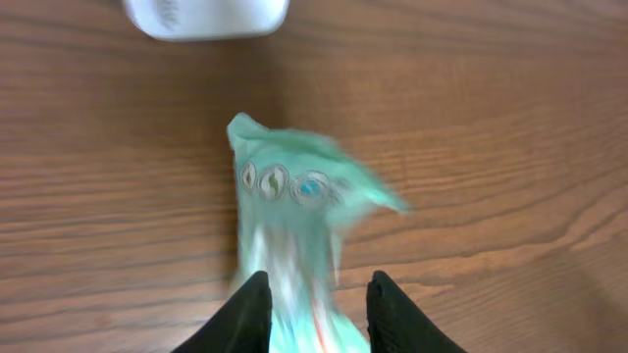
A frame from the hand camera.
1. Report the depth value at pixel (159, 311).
Estimated at 185 mm.
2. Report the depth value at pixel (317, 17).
Estimated at 235 mm.
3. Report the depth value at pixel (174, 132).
Estimated at 196 mm.
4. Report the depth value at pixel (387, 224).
Estimated at 239 mm.
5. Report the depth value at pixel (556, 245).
Estimated at 295 mm.
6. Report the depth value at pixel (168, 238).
Estimated at 190 mm.
